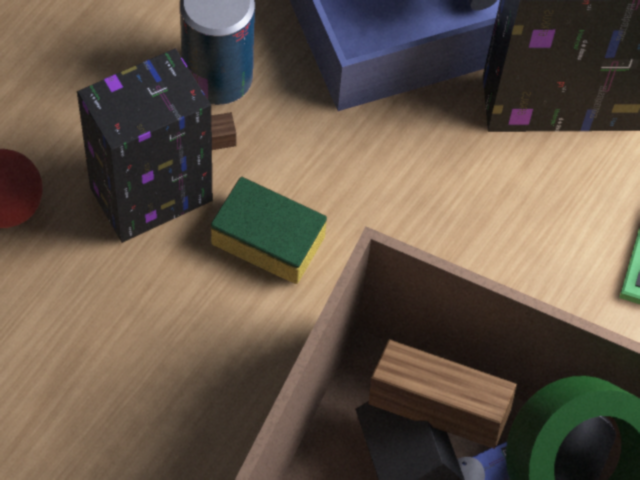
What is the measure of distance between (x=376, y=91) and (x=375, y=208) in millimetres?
116

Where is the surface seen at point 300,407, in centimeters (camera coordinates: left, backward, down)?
(1.5, -142.1, 13.3)

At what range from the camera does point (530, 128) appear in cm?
165.8

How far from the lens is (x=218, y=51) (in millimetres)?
1579

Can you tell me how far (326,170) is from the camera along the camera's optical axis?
5.365 ft

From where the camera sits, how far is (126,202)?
1532mm

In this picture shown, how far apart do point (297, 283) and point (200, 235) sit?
99mm

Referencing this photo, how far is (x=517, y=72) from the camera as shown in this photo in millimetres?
1573

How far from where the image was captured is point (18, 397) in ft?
4.978

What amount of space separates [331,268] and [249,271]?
0.239ft

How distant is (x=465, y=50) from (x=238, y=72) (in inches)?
8.34

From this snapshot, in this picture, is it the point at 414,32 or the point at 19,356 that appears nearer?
the point at 19,356

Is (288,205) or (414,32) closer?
(288,205)

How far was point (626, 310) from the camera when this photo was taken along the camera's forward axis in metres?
1.582

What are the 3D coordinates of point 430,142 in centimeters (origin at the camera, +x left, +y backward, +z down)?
(-10.2, -165.4, -9.0)

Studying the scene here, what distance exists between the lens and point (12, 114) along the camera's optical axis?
164.8cm

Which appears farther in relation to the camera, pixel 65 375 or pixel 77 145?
pixel 77 145
